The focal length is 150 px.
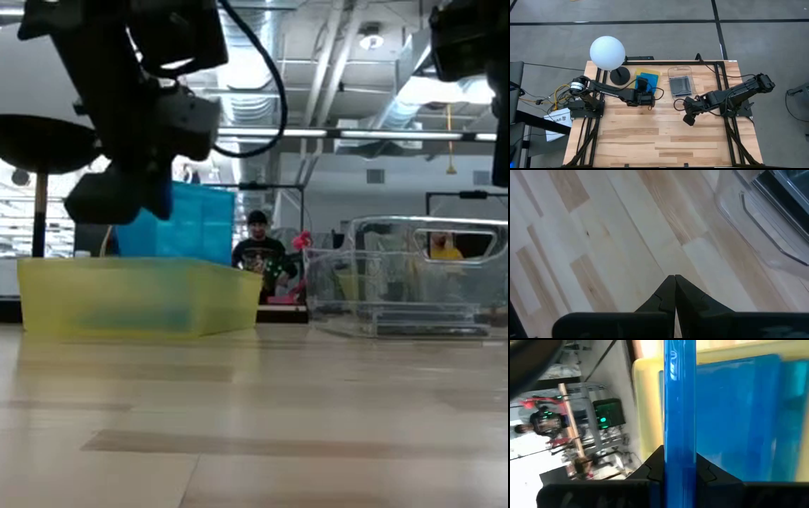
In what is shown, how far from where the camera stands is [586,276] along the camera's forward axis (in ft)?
0.82

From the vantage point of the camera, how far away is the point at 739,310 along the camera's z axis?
20.9 centimetres

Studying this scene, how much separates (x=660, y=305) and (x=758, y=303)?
20.1 centimetres

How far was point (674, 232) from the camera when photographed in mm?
224

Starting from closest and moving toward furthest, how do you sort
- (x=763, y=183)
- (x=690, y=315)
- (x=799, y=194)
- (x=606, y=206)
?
(x=690, y=315)
(x=799, y=194)
(x=763, y=183)
(x=606, y=206)

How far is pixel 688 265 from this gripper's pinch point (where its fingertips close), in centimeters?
11.6

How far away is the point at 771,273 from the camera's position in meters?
0.20

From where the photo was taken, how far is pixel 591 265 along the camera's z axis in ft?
0.81

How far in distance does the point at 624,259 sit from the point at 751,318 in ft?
0.71

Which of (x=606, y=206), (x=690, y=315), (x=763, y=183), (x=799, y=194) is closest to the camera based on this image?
(x=690, y=315)

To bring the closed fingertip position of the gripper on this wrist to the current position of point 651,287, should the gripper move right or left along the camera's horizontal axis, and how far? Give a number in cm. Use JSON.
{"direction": "left", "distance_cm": 2.4}

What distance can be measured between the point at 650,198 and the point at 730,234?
0.421 ft

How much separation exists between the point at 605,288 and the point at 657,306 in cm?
20.5

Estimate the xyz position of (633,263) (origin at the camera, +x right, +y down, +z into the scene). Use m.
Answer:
(-0.041, 0.012, 0.235)

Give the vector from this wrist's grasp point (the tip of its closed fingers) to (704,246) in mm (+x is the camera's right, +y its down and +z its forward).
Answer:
(54, -31, 107)

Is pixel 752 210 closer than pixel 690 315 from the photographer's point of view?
No

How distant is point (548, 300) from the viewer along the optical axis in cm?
26.3

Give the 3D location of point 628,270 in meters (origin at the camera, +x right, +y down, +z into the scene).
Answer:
(-0.050, 0.024, 0.237)

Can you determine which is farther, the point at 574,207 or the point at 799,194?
the point at 574,207

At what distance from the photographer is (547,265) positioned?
263 millimetres

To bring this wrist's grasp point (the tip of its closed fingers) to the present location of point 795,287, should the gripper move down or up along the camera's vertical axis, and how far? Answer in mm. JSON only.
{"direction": "down", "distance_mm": 23}

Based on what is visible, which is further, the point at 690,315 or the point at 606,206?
the point at 606,206

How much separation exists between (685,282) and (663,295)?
0.02 meters

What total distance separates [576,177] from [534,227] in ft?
0.39

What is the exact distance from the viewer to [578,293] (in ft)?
0.83

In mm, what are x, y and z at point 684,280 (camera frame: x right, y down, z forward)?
(15, 16, 95)

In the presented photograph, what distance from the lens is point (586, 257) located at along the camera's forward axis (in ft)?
0.82
